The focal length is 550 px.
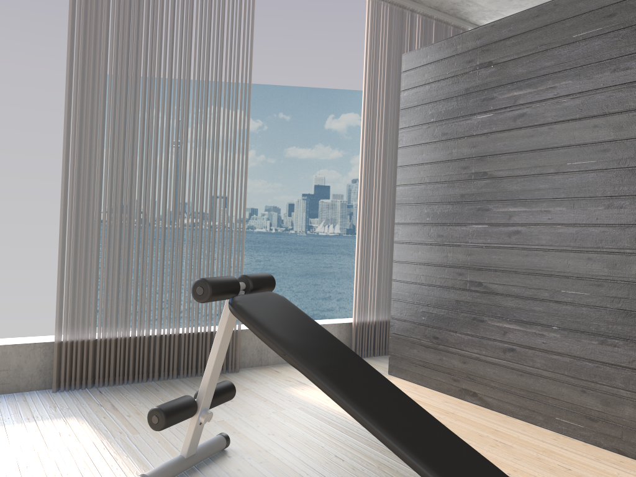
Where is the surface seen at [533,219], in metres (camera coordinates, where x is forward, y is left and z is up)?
(2.82, -1.10, 0.10)

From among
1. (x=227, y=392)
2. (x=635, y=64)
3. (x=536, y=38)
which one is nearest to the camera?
(x=227, y=392)

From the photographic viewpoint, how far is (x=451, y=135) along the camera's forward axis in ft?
10.8

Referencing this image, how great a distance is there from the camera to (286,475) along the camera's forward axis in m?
2.07

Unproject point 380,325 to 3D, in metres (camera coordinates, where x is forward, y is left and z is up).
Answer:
(4.27, -0.48, -0.68)

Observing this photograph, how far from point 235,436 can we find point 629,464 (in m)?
1.68

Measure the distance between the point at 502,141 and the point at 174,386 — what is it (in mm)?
2300

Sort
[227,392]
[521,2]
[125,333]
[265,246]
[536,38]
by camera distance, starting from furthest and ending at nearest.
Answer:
[265,246] > [521,2] > [125,333] > [536,38] > [227,392]

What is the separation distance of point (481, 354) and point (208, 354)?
164cm

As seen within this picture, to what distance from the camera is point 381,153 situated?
4.20 meters

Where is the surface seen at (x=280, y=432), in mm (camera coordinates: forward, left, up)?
(2513, 171, -886)

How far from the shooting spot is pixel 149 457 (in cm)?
218

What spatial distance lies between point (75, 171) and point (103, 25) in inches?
32.5

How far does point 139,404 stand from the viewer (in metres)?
2.82

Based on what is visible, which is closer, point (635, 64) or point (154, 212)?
point (635, 64)

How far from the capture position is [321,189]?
108 ft

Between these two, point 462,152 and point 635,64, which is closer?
point 635,64

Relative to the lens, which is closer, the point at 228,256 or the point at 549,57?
the point at 549,57

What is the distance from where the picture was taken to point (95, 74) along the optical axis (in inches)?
120

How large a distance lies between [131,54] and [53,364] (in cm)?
177

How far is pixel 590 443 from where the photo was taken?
253cm

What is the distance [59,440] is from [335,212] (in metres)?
30.9

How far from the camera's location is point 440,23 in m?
4.52
